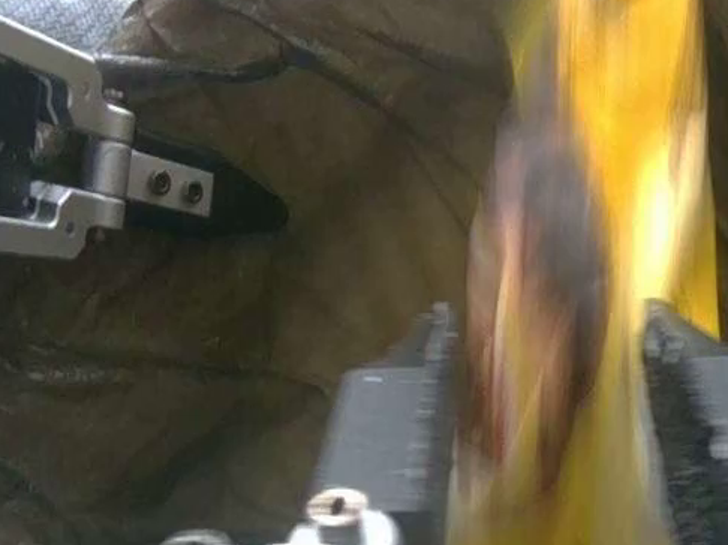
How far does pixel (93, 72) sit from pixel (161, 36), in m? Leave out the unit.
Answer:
0.019
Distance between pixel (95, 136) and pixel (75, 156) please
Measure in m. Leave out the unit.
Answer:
0.010
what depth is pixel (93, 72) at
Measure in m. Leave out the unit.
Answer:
0.200
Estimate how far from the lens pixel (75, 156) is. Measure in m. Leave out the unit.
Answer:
0.205
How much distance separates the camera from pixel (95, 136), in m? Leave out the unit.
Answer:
0.198
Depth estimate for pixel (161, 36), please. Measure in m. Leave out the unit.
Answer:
0.209
